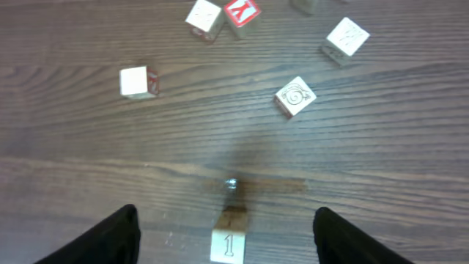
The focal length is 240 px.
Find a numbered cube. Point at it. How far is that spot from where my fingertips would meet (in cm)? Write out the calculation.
Where the fingertips would meet: pixel (231, 218), depth: about 9.5 cm
Numbered cube: pixel (347, 37), depth: about 23.3 cm
Forward = object depth - fingertip depth = 23.3 - 9.5 = 13.8 cm
Right of the fingertips: about 11.4 cm
Down from the fingertips: about -12.8 cm
Total distance = sqrt(forward^2 + right^2 + down^2) = sqrt(13.8^2 + 11.4^2 + (-12.8)^2) = 22.0 cm
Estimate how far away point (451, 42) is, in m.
0.25
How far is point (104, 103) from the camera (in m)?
0.30
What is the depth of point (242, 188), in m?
0.27
